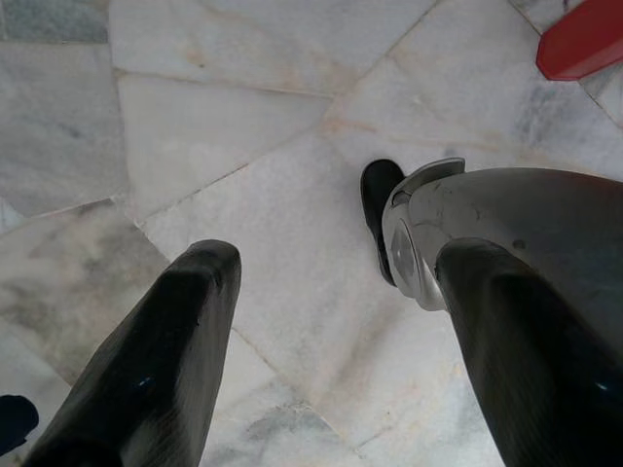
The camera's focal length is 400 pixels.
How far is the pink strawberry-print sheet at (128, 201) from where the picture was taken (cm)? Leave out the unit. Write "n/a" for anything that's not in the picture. n/a
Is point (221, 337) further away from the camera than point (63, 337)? no
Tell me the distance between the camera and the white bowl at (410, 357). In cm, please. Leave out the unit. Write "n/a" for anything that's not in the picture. n/a
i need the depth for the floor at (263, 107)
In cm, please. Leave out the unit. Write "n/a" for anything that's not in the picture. 59.7
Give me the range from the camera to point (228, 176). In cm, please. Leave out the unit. 61.5
